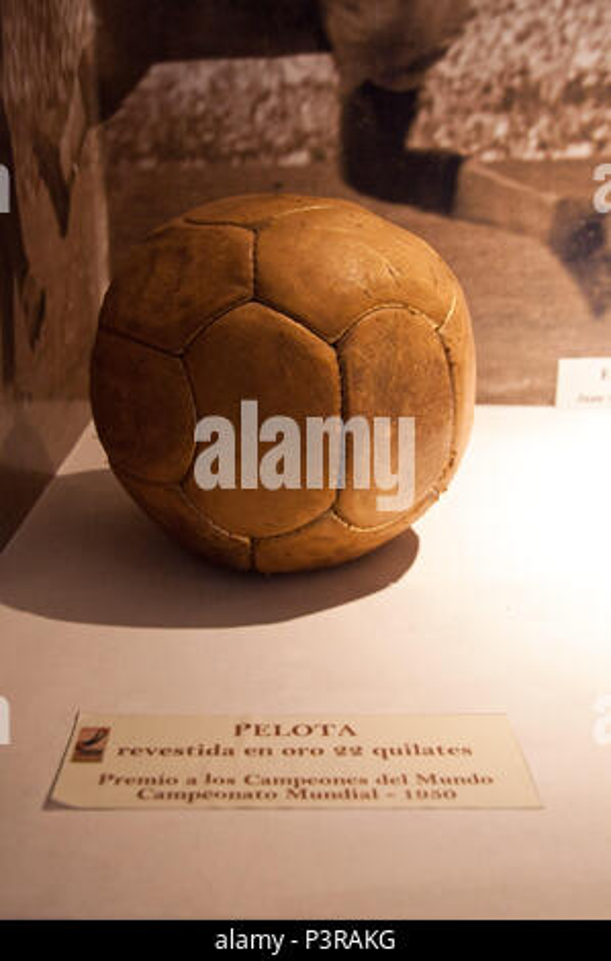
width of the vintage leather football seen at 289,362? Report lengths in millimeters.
210 millimeters
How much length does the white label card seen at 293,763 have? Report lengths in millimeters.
219 millimeters
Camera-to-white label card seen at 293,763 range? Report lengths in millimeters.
746 millimeters
